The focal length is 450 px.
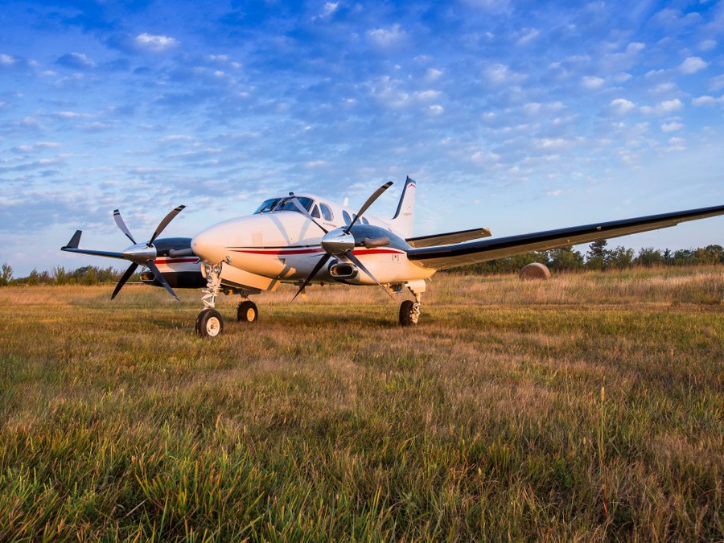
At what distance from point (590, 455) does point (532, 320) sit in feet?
32.8

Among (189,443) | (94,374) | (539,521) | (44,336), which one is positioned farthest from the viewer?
(44,336)

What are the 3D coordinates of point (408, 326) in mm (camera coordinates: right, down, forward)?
(1200, 1461, 11970)

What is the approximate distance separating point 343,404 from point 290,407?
436mm

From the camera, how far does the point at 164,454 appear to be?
2339 millimetres

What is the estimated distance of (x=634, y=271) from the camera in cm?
2702

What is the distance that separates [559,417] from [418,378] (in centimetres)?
162

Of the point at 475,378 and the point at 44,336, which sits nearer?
the point at 475,378

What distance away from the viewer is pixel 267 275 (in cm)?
1103

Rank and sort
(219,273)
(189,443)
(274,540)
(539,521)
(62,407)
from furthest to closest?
(219,273) → (62,407) → (189,443) → (539,521) → (274,540)

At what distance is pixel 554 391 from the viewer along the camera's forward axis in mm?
4265

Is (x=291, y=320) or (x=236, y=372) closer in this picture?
(x=236, y=372)

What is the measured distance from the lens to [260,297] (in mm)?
27697

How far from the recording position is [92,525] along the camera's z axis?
1.73 m

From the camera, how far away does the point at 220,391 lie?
12.9 ft

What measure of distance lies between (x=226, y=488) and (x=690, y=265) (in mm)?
31882

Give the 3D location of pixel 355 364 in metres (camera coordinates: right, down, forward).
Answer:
(-0.10, 1.18, 5.69)

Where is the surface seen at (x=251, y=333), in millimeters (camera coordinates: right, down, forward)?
(-2429, 1354, 9565)

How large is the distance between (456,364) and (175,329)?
7.14 metres

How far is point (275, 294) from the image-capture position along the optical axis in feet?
101

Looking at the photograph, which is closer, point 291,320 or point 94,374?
point 94,374

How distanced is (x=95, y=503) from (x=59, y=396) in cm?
206

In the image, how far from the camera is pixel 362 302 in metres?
25.1
